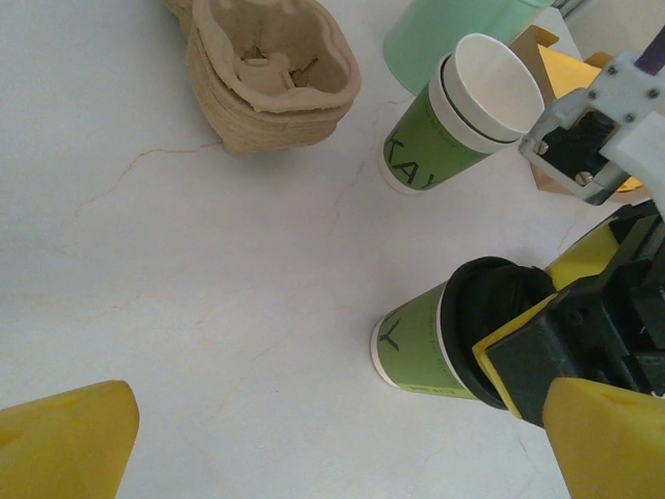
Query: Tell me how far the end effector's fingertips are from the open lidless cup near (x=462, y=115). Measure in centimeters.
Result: 25
